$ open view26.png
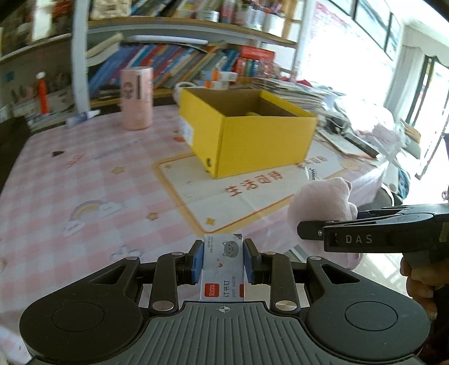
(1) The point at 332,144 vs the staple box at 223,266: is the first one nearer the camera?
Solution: No.
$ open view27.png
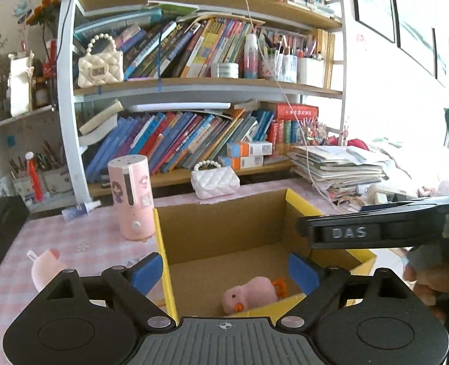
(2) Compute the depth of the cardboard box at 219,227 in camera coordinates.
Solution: Approx. 38.0 centimeters.
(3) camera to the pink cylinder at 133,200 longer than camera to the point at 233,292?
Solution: Yes.
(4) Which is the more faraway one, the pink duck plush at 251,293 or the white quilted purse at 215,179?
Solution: The white quilted purse.
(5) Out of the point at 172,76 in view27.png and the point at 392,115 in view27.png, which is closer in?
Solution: The point at 172,76 in view27.png.
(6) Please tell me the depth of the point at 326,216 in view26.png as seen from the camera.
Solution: Approx. 18.7 centimeters.
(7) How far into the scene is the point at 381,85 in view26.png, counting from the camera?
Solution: Approx. 211.0 centimeters.
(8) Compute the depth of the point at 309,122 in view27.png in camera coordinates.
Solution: Approx. 80.4 centimeters.
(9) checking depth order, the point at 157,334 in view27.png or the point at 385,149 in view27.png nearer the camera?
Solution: The point at 157,334 in view27.png.
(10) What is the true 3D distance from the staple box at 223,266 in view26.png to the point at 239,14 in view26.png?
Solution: Approx. 89.5 centimeters.
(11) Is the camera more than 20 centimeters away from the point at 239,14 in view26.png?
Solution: Yes.
